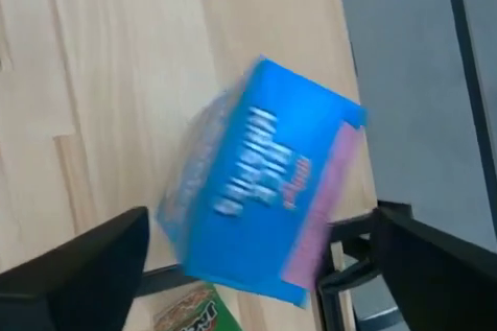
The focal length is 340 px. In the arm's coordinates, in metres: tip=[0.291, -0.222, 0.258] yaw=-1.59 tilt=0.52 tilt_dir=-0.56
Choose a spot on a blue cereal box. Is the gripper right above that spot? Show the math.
Blue cereal box: at (252, 201)
Spot straight below the gripper: (264, 223)
Error right in the picture: about -0.008 m
Error up in the picture: about 0.007 m
Picture right, in the arm's axes = (cos(yaw), sin(yaw)) = (cos(-1.59), sin(-1.59)) = (-0.019, -1.000)
Picture up, in the arm's axes = (-sin(yaw), cos(yaw)) = (1.000, -0.019)
Move = error right * picture right + error up * picture up = -0.008 * (-0.019, -1.000) + 0.007 * (1.000, -0.019) = (0.007, 0.008) m
Target = tip + move = (0.291, -0.222) + (0.007, 0.008) = (0.298, -0.214) m
Length of the move = sqrt(0.007^2 + 0.008^2) = 0.011 m
Lined up (within 0.02 m)? 0.011 < 0.02, so yes
